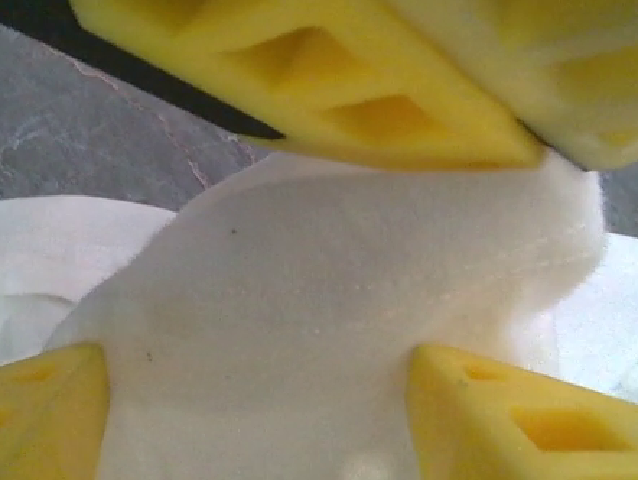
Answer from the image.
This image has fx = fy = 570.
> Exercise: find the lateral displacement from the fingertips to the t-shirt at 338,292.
right 1.1 centimeters
